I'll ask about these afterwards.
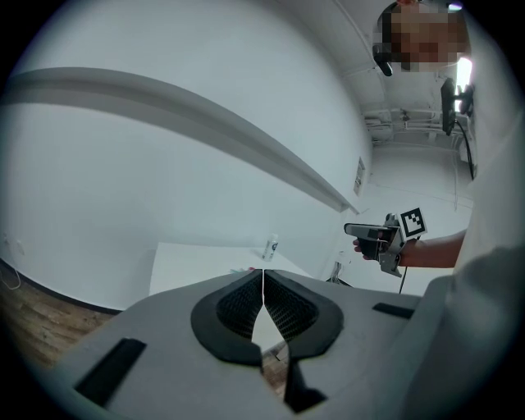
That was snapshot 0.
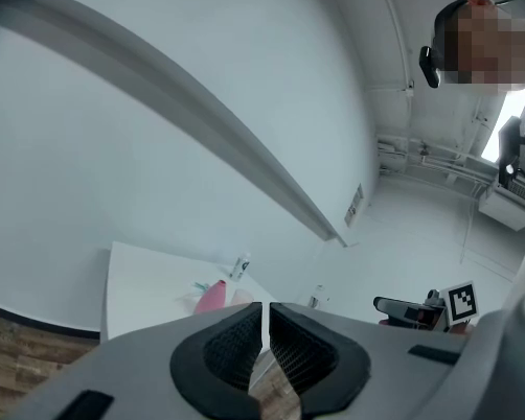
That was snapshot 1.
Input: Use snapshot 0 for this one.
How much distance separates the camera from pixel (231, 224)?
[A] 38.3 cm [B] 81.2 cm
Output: B
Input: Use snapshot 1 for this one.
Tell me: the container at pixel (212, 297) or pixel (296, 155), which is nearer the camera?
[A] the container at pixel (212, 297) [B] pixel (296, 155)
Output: A
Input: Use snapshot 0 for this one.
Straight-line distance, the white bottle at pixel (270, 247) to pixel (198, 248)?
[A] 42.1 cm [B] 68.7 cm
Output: A
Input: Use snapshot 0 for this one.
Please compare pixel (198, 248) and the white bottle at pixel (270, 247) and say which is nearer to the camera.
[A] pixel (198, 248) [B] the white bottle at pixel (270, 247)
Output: A
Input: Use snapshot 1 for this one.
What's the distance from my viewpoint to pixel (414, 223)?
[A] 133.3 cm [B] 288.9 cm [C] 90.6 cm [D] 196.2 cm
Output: D
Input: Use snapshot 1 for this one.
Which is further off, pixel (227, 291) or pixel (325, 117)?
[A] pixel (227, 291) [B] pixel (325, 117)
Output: B
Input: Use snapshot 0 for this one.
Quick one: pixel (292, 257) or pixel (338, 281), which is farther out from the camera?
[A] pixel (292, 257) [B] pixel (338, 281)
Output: B
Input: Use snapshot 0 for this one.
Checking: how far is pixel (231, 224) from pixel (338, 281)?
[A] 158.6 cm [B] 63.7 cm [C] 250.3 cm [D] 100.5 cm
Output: C
